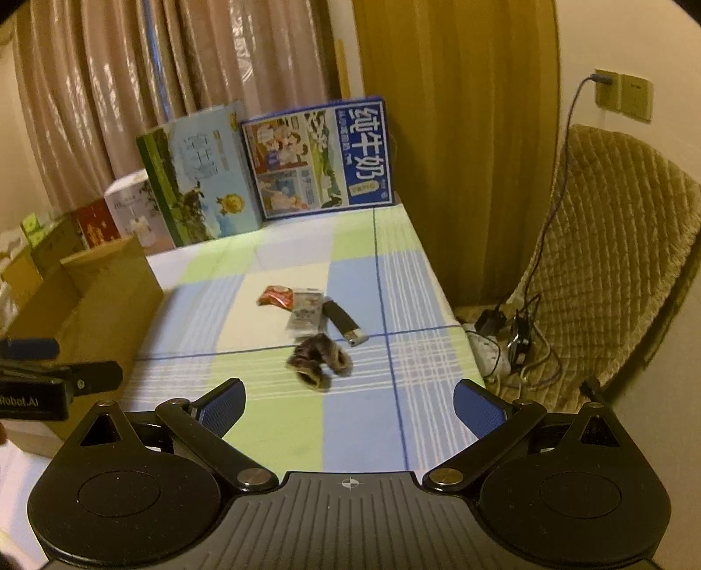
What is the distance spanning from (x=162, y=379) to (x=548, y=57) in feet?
3.365

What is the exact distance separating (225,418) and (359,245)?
18.82 inches

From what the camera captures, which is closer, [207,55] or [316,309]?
[316,309]

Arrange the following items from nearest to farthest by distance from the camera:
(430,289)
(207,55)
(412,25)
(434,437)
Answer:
(434,437) < (430,289) < (412,25) < (207,55)

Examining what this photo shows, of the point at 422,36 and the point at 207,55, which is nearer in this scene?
the point at 422,36

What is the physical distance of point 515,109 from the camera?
24.40 inches

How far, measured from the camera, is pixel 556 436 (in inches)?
2.81

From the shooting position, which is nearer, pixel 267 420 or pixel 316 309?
pixel 267 420

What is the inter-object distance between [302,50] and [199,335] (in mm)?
1343

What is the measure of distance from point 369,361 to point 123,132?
1712 millimetres

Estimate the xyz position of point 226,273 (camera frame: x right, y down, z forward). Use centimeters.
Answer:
(-21.9, -5.2, 54.9)

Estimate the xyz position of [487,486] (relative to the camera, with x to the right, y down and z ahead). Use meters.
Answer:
(0.026, 0.035, 0.051)

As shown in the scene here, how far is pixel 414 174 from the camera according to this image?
0.720m

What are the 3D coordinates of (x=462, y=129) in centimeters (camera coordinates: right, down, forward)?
(25.9, -40.3, 65.3)

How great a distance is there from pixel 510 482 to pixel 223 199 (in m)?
0.670

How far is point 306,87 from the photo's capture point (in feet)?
4.065

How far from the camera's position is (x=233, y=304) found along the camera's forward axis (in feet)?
1.565

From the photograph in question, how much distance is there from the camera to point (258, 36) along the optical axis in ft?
3.407

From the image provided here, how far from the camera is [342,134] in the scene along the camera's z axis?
1.849ft

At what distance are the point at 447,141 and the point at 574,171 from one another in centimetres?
30.6

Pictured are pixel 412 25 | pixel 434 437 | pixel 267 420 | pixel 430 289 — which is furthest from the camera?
pixel 412 25

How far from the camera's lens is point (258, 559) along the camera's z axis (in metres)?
0.036

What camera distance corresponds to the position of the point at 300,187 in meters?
0.638
